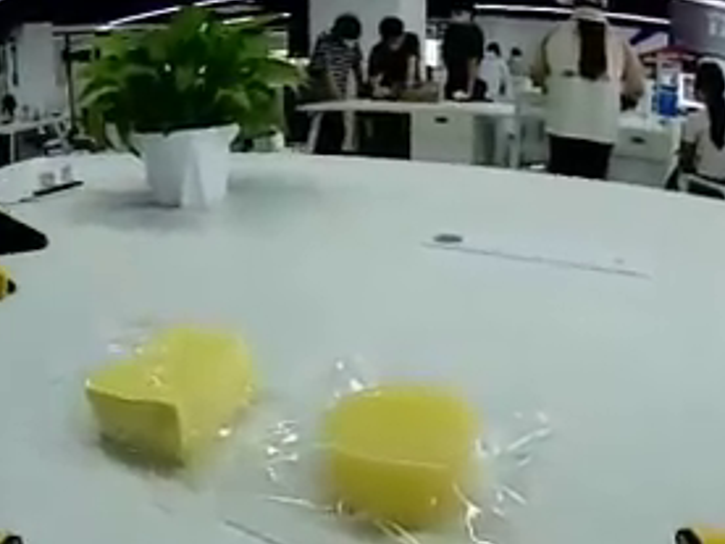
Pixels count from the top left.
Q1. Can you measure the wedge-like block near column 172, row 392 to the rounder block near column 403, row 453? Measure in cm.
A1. 13.5

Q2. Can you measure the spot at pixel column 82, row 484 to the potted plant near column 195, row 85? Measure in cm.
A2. 66.0

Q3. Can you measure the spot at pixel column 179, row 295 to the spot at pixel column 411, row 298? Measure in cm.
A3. 22.7

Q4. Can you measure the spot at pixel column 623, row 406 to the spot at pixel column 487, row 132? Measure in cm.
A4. 327.7

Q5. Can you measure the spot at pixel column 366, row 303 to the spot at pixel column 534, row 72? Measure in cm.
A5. 258.6

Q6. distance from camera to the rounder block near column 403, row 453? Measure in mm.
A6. 251

